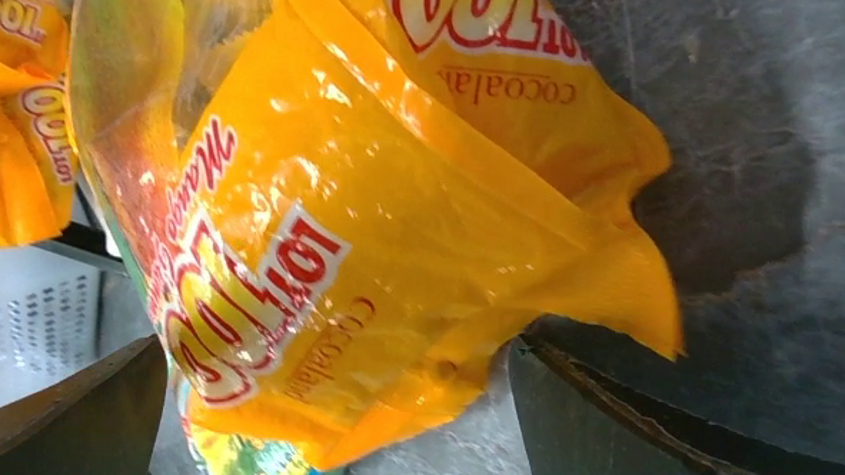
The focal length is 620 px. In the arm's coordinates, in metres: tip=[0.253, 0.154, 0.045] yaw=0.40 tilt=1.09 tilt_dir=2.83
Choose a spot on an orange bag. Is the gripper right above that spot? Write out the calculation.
Orange bag: at (369, 149)
Going straight down, the gripper lands at: (336, 349)
Error right in the picture ≈ 0.036 m
Error up in the picture ≈ 0.050 m
Picture right, in the arm's axes = (cos(yaw), sin(yaw)) = (cos(0.40), sin(0.40)) = (0.921, 0.389)
Picture up, in the arm's axes = (-sin(yaw), cos(yaw)) = (-0.389, 0.921)
Move = error right · picture right + error up · picture up = 0.036 · (0.921, 0.389) + 0.050 · (-0.389, 0.921) = (0.014, 0.060) m
Target = tip + move = (0.253, 0.154) + (0.014, 0.060) = (0.267, 0.214) m
Length of the move = √(0.014² + 0.060²) = 0.062 m
Lined up (within 0.02 m)? 0.062 ≥ 0.02, so no
